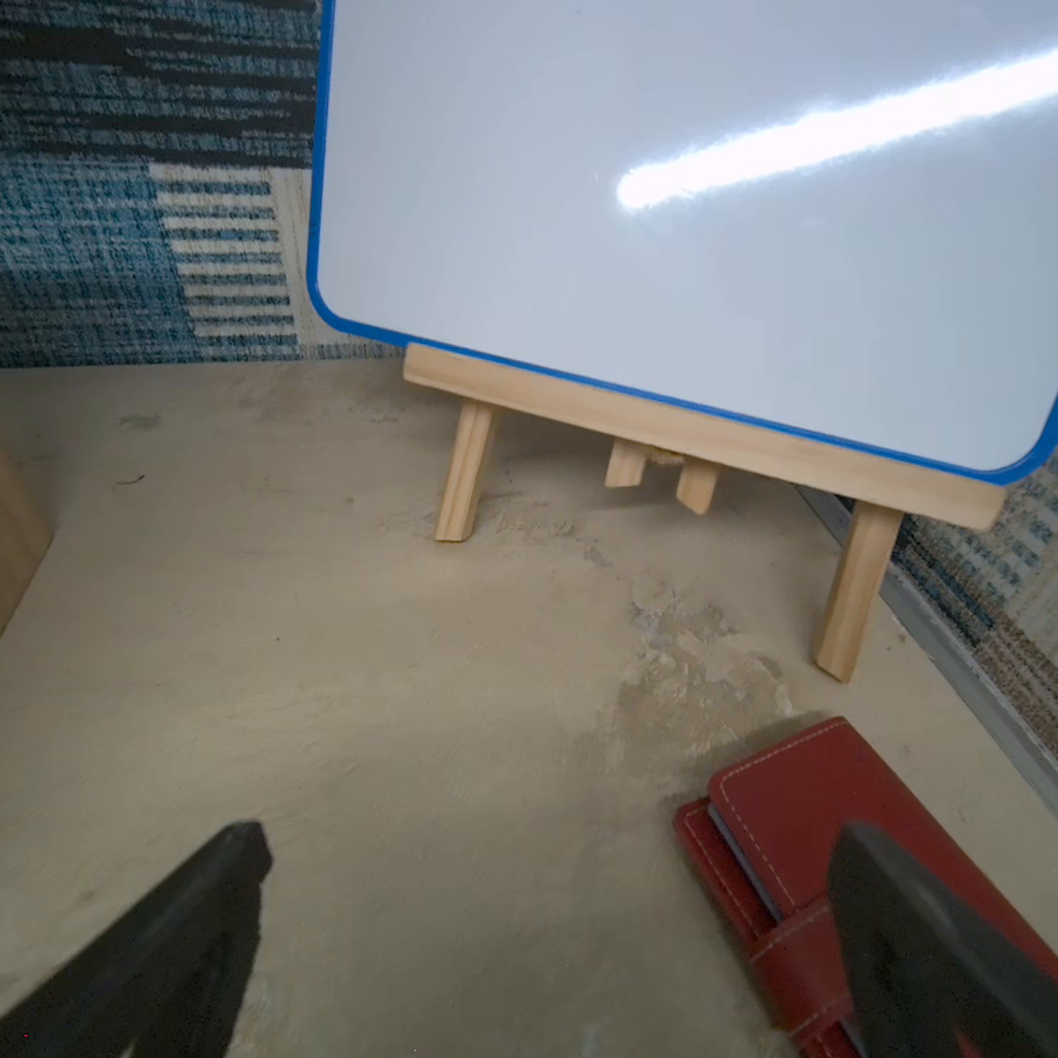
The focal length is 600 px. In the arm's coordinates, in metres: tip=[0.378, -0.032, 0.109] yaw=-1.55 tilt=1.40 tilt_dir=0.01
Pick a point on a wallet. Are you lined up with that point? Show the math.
Wallet: pixel (762, 828)
Going straight down, the gripper lands: below the image
Gap right in the image ≈ 0.070 m
Gap up in the image ≈ 0.049 m
Image right, in the arm's axes = (cos(yaw), sin(yaw)) = (cos(-1.55), sin(-1.55)) = (0.021, -1.000)
Image up, in the arm's axes = (-sin(yaw), cos(yaw)) = (1.000, 0.021)
Move = gap right × image right + gap up × image up = 0.070 × (0.021, -1.000) + 0.049 × (1.000, 0.021) = (0.050, -0.069) m
New position = tip + move = (0.378, -0.032) + (0.050, -0.069) = (0.428, -0.101) m
Distance to move = √(0.050² + (-0.069)²) = 0.085 m
Lined up (within 0.02 m)? 0.085 ≥ 0.02, so no
